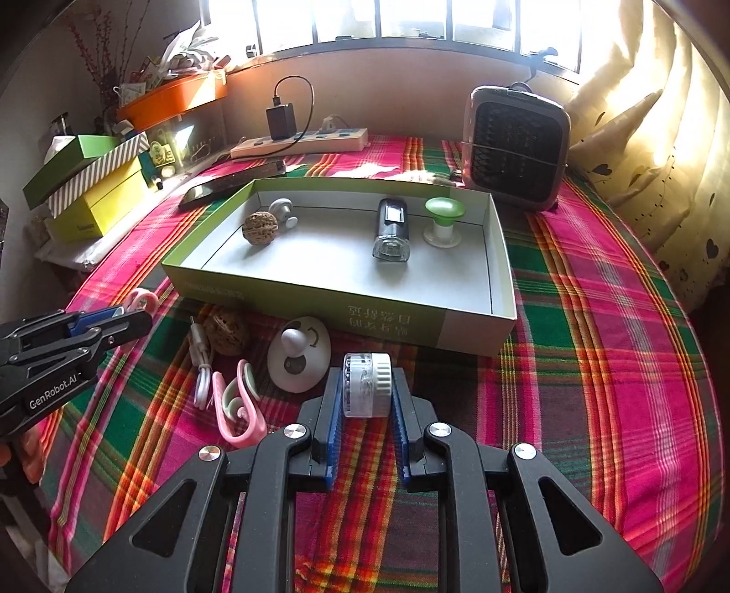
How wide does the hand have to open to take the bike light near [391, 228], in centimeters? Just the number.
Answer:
2.3
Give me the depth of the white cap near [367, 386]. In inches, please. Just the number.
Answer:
4.0
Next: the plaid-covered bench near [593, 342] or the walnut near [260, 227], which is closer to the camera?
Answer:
plaid-covered bench
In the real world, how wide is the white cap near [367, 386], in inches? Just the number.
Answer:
0.7
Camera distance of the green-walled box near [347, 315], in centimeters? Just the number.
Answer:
15.4
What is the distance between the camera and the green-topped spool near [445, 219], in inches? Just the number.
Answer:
7.9
